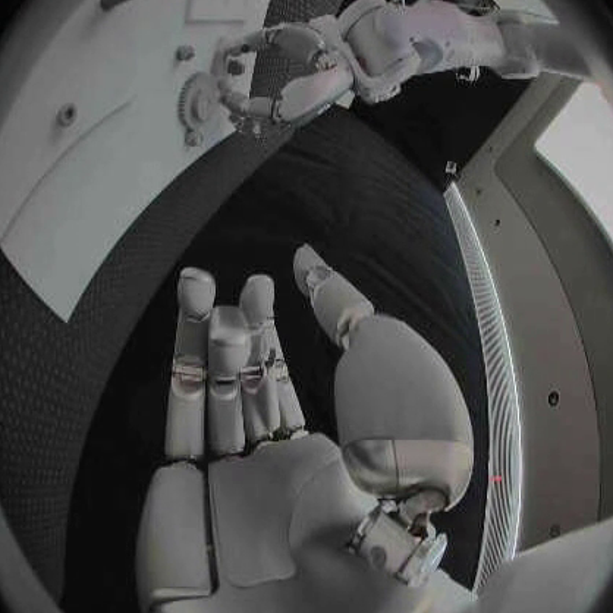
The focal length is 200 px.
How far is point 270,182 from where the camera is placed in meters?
0.91

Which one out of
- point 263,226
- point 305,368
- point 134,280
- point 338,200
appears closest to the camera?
point 134,280

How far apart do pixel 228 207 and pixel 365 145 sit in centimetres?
130.7

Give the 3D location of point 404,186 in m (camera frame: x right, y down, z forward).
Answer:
(0.800, -0.802, 1.409)

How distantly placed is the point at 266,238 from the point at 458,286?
1.37 meters

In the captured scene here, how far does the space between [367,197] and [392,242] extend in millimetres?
287

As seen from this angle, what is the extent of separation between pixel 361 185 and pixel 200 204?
1.13m

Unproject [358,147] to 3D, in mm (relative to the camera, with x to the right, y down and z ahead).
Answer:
(415, -1034, 1373)

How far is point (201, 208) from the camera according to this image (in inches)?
12.08

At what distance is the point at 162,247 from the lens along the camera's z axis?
24.4 cm

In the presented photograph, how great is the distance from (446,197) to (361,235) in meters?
1.68

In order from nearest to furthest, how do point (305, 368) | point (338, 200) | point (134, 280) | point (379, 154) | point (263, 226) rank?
point (134, 280) → point (305, 368) → point (263, 226) → point (338, 200) → point (379, 154)

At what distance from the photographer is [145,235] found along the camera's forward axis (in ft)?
0.66

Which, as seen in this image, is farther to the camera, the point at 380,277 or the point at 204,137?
the point at 380,277

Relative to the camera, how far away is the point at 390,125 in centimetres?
158.7

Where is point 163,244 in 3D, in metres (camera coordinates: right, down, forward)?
(-0.214, -0.078, 0.245)

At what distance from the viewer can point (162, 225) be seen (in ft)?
0.74

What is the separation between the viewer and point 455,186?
1.65 m

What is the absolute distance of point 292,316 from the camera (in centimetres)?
71.1

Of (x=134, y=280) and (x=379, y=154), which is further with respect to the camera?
(x=379, y=154)

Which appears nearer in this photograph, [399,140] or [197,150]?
[197,150]

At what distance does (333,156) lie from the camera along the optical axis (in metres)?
1.18

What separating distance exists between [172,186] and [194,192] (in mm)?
55
